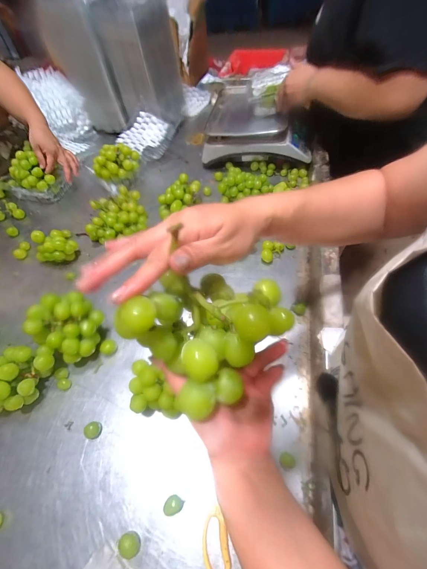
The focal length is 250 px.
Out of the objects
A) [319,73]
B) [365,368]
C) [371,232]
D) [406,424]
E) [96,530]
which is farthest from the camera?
[319,73]

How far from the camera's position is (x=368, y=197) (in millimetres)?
273

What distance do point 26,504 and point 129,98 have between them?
39.01 inches

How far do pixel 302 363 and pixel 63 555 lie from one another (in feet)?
1.447

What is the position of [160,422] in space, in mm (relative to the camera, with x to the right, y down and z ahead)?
(-88, 231, 422)

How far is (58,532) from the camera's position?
35.4cm

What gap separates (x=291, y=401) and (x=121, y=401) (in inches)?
11.55

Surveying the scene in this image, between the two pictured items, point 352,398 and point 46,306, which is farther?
point 46,306

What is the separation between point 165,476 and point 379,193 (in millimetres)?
484

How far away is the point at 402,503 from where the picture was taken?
140 mm

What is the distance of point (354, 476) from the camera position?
0.190 metres

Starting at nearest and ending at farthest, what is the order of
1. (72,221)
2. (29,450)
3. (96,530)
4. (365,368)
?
(365,368), (96,530), (29,450), (72,221)

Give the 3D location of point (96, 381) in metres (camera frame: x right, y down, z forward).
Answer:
(-0.217, 0.180, 0.468)

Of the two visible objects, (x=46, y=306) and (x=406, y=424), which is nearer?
(x=406, y=424)

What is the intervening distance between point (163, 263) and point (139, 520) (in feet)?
1.315

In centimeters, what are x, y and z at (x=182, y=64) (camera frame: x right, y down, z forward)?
(-12.9, -91.4, 104.7)

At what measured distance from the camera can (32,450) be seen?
16.17 inches

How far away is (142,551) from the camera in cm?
33.6

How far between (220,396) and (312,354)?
1.022 feet

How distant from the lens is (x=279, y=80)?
2.208 feet

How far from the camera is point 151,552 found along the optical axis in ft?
1.103

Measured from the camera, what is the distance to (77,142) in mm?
853

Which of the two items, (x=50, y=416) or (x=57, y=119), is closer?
(x=50, y=416)
